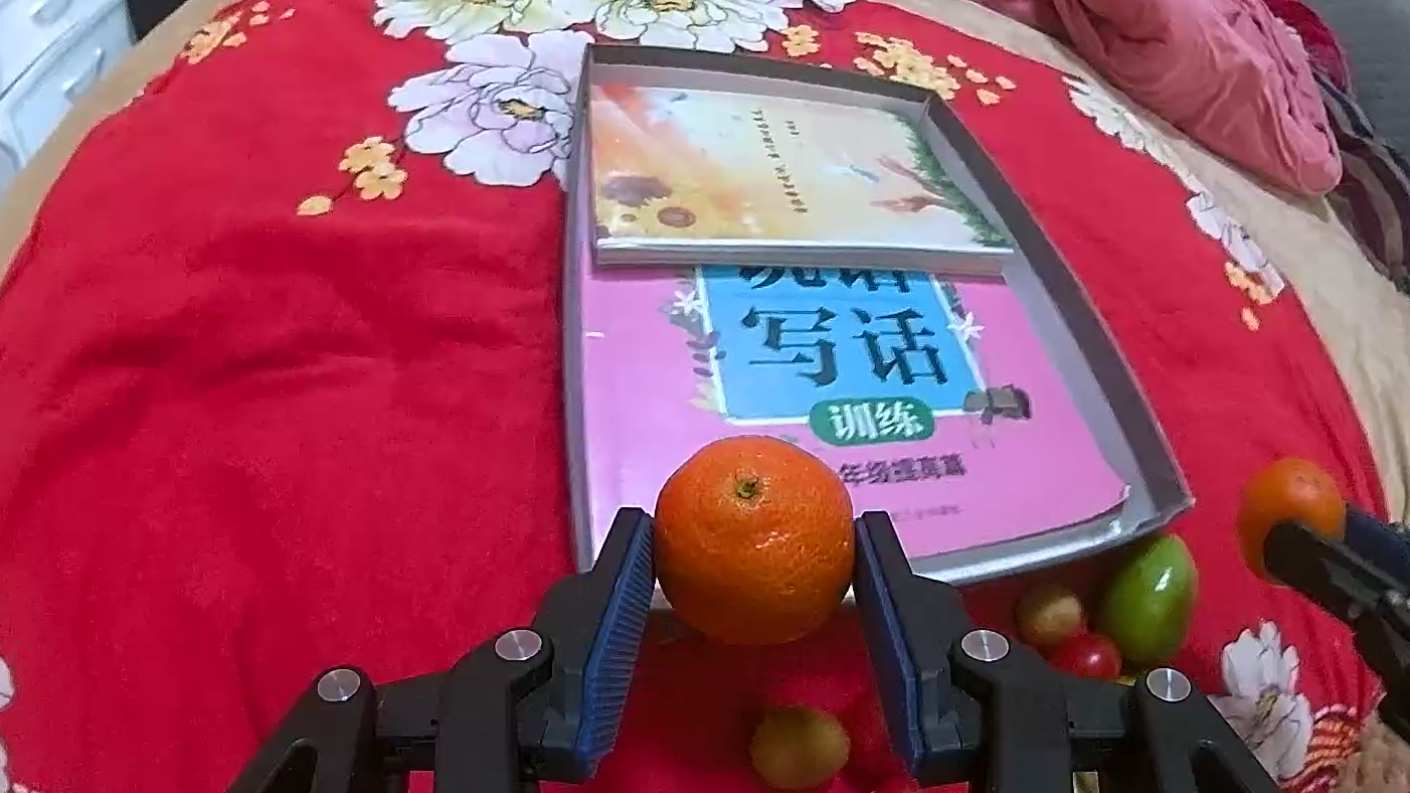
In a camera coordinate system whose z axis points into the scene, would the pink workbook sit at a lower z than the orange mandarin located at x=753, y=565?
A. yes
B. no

B.

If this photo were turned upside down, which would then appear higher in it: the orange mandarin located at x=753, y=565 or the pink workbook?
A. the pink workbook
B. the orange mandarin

B.

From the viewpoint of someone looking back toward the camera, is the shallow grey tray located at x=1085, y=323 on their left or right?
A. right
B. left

B.

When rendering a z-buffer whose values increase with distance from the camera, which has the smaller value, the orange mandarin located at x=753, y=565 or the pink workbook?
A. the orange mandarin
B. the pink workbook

A.

